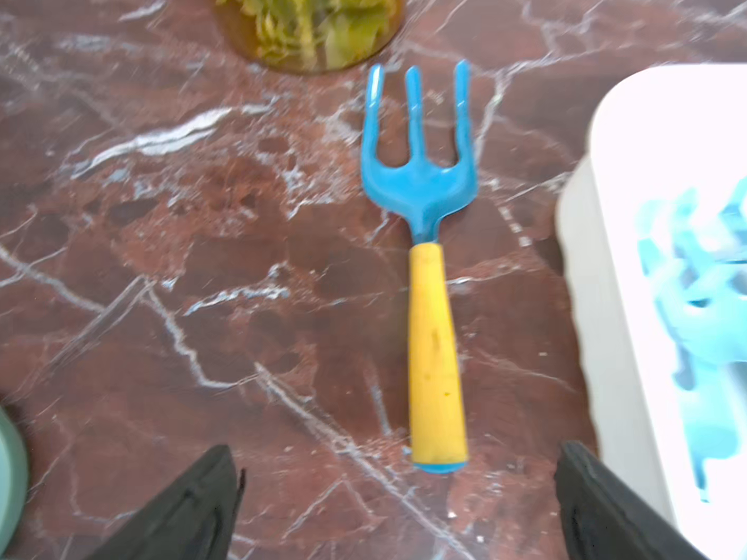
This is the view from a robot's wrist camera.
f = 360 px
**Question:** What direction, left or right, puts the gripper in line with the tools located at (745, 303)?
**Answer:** Right

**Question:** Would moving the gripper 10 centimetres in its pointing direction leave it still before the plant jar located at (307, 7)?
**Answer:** Yep

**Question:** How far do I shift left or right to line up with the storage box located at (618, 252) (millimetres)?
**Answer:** 84 millimetres right

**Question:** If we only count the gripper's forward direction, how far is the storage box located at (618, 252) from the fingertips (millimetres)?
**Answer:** Approximately 57 millimetres

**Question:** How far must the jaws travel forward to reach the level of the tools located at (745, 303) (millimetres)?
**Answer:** Approximately 96 millimetres

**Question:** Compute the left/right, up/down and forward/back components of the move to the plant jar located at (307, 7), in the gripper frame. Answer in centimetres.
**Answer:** 5.5 centimetres left, 12.1 centimetres up, 20.4 centimetres forward

